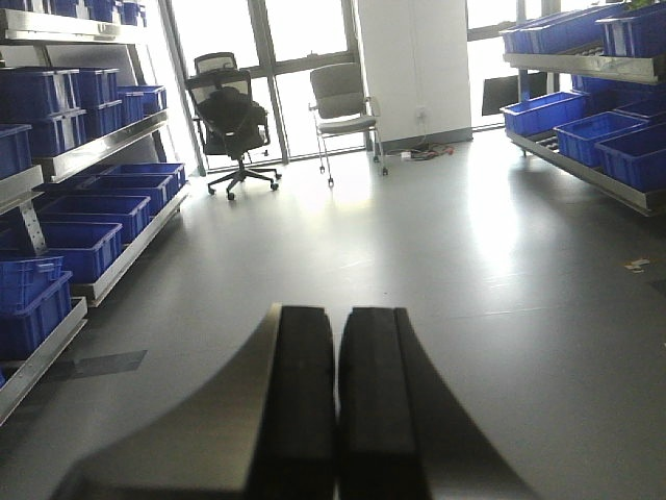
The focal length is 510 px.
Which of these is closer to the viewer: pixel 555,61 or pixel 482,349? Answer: Pixel 482,349 is in front.
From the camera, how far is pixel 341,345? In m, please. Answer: Depth: 0.11 metres.
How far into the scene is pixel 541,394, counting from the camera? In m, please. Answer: 1.46 metres.
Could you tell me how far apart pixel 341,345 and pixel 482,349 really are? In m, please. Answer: Around 1.72 metres, point to point.
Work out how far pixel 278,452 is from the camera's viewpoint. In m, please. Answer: Maybe 0.08 metres.
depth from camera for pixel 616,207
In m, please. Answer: 2.65 metres from the camera.
